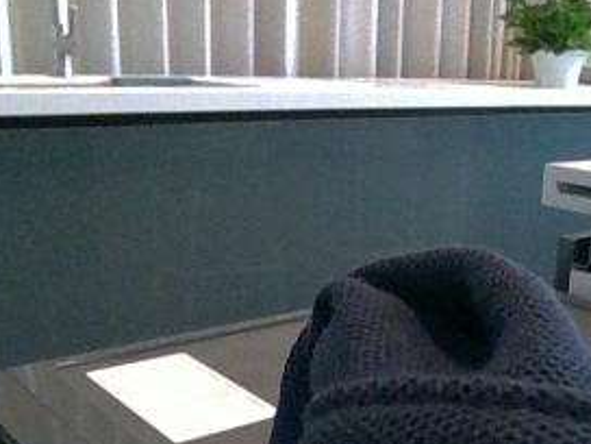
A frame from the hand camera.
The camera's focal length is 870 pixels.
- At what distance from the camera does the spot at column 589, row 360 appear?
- Close to 7.3 centimeters.
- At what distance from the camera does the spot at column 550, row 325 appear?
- Close to 7.7 centimeters.
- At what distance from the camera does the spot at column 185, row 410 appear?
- Close to 53.2 centimeters.
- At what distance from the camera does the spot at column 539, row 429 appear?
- Close to 6.3 centimeters.
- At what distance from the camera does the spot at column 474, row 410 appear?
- Close to 6.5 centimeters.
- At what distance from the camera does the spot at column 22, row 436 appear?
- Close to 49.7 centimeters.
